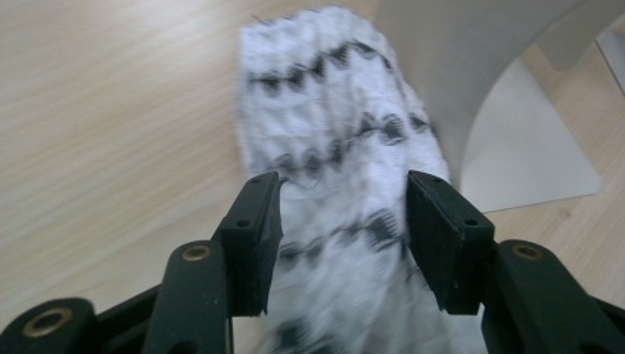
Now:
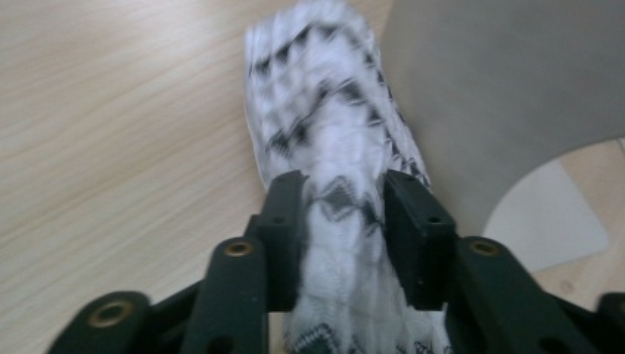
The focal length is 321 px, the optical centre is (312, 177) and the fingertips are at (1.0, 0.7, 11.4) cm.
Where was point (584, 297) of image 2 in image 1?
[581, 223]
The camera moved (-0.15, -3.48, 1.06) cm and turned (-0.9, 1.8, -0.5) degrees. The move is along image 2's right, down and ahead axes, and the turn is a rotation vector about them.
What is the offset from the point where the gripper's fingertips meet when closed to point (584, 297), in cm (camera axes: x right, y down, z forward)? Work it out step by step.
Match in image 1: (581, 223)
Lens distortion: small
Without the rotation = (581, 223) rotated by (0.9, -1.8, 0.5) degrees = (563, 219)
Shift in y = 219 - 297 = -78 px
Pixels from centre = 219 - 177 = 42 px
Depth = (focal length × move down - pixels from centre × move ahead) / shift = (321 × (-3.48) - 42 × 1.06) / (-78) = (-1117.08 - 44.52) / (-78) = -1161.6 / (-78) = 14.9 cm
Right of the camera = (x - centre x) × depth / focal length = (584 - 312) × 14.9 / 321 = 12.6 cm
Down from the camera = (y - centre y) × depth / focal length = (297 - 177) × 14.9 / 321 = 5.6 cm
Offset = (right, down, depth) - fingertips = (12.6, 5.6, 14.9) - (1.0, 0.7, 11.4) = (11.6, 4.9, 3.5) cm
Would closing now pinch that exact spot? no
